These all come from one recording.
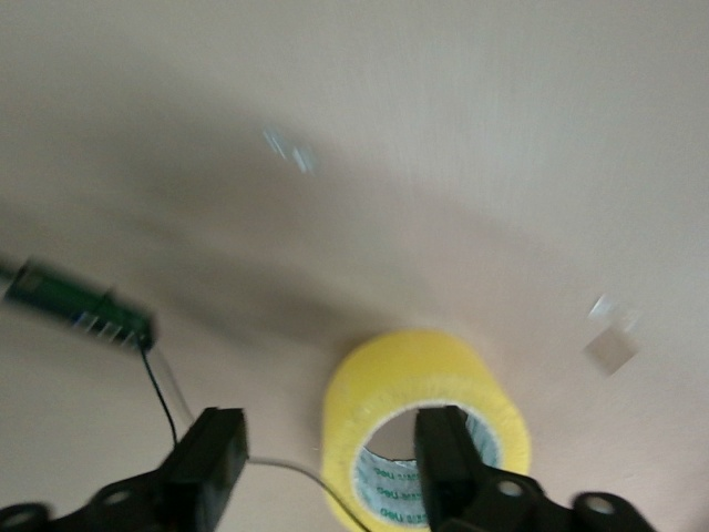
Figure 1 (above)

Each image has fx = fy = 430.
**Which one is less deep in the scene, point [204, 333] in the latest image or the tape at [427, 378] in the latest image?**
the tape at [427, 378] in the latest image

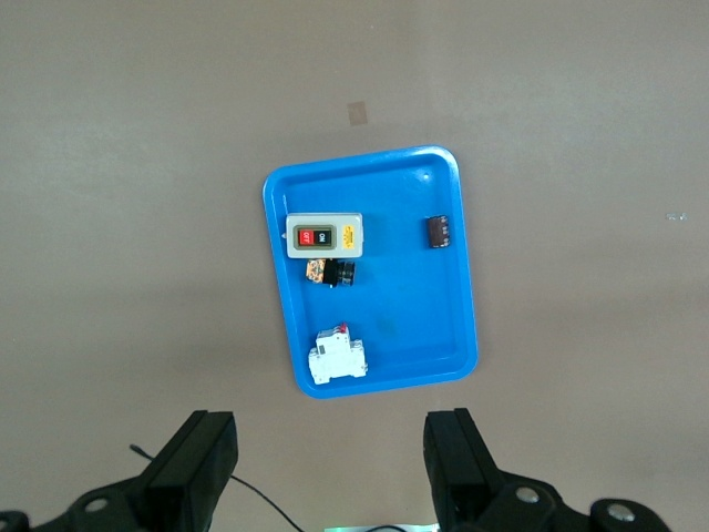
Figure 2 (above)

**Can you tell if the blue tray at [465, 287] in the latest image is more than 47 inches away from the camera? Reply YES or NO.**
NO

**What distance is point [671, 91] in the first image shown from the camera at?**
roughly 8.6 inches

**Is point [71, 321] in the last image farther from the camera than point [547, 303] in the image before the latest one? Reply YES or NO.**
YES

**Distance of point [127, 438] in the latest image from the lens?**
roughly 26.2 inches

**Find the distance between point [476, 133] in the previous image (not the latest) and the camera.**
roughly 8.5 inches

